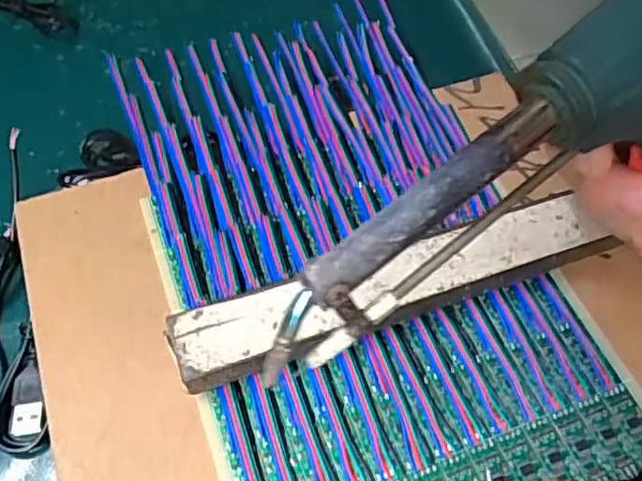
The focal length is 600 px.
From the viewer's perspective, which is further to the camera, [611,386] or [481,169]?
[611,386]

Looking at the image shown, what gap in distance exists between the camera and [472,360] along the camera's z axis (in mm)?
240

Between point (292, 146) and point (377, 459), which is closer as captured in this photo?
point (377, 459)

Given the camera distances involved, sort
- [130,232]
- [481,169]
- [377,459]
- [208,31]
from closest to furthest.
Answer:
[481,169], [377,459], [130,232], [208,31]

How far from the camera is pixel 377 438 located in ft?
0.735

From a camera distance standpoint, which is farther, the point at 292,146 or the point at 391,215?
the point at 292,146

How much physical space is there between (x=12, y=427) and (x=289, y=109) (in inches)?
7.65

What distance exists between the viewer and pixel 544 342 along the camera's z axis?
9.60 inches

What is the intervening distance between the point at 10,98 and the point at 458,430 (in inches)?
13.26

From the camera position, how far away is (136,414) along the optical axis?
0.776 ft

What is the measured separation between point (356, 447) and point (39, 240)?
171 millimetres

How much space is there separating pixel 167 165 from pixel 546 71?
18.7 centimetres

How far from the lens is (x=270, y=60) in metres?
0.339

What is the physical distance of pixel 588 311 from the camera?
9.87 inches

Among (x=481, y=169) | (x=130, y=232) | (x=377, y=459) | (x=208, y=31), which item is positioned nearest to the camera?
(x=481, y=169)

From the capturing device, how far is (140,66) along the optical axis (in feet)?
1.123

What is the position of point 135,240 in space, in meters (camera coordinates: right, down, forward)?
(-0.083, 0.002, 0.283)

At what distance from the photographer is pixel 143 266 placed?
0.275 metres

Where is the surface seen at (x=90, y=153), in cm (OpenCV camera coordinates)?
(-12.7, -4.7, 35.4)

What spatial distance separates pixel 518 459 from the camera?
21.6 cm

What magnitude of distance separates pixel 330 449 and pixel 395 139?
156 mm

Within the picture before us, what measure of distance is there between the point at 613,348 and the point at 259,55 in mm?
237

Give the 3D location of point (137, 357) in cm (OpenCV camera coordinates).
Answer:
(-7.4, 4.9, 25.1)
